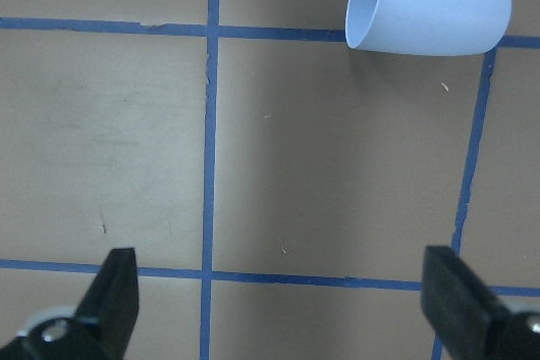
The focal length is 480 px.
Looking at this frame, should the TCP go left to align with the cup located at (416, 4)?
No.
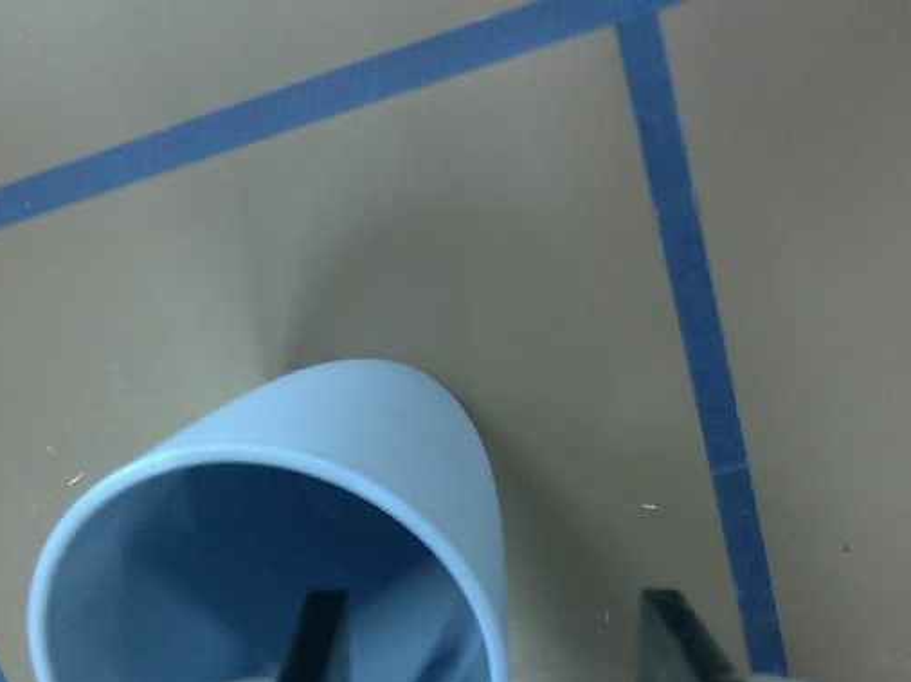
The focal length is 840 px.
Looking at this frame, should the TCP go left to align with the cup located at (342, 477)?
Yes.
